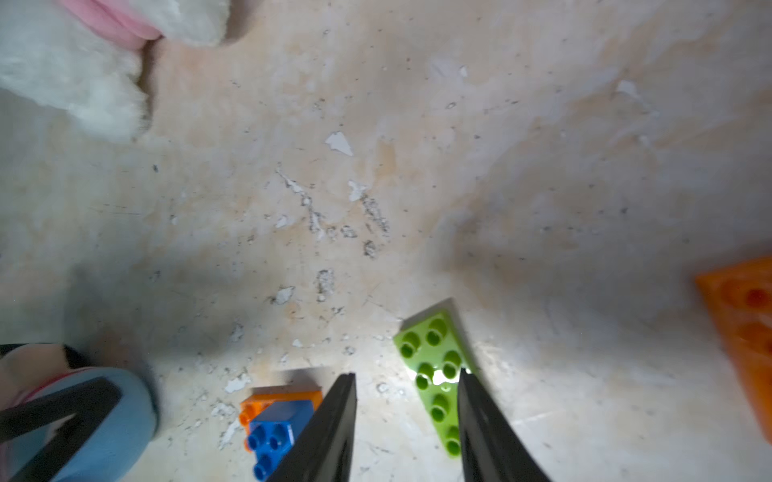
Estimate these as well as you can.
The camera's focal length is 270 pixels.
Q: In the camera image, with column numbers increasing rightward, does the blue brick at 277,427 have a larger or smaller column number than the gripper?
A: smaller
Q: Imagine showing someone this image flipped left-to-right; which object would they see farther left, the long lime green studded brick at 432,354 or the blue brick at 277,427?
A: the long lime green studded brick
